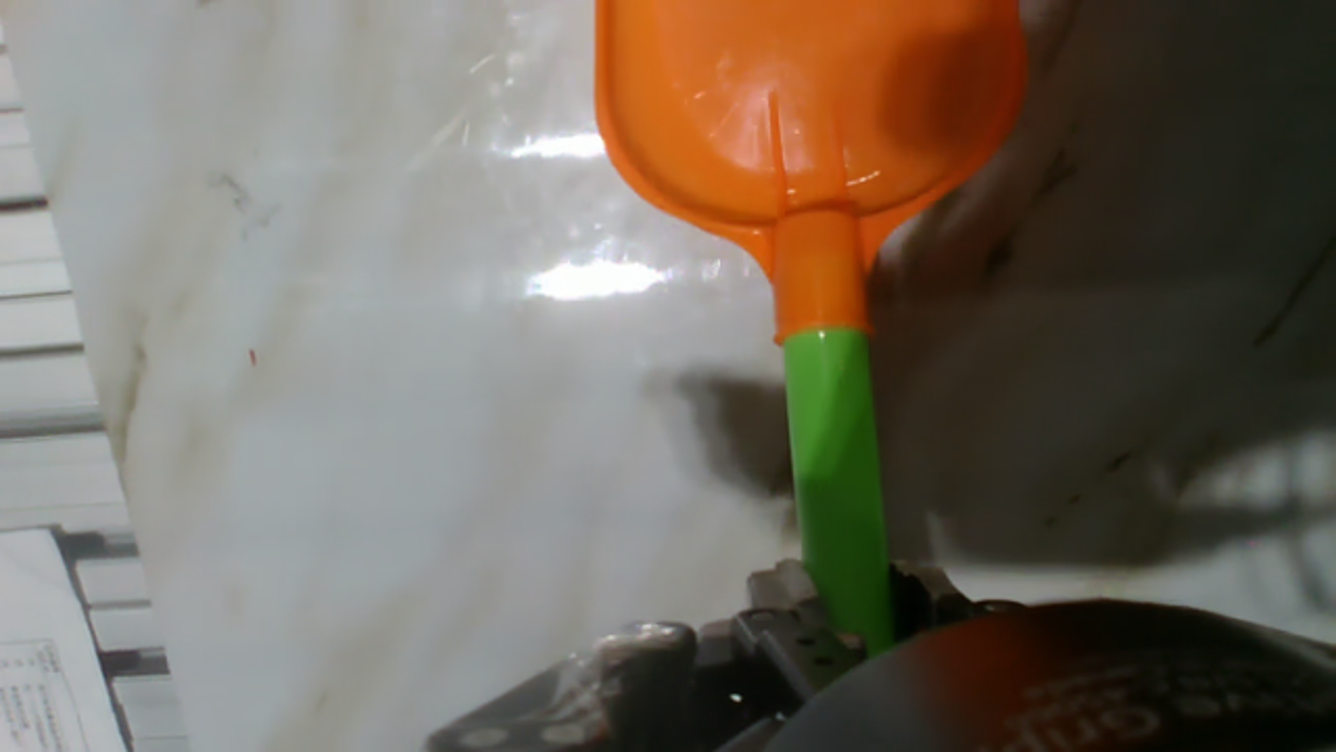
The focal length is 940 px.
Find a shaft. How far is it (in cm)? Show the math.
Pixel: (840, 481)
Edge pixels: (796, 496), (879, 488)
Size in pixels = sqrt((879 - 796)^2 + (496 - 488)^2) = 83 px
Actual size: about 1.6 cm
Depth = focal length * actual size / size in pixels = 940 * 1.6 / 83 = 18.1 cm
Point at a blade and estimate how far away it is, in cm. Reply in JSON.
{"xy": [810, 105], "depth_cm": 19.2}
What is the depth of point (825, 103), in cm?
19.1
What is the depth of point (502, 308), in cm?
29.4
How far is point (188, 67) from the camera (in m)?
0.280
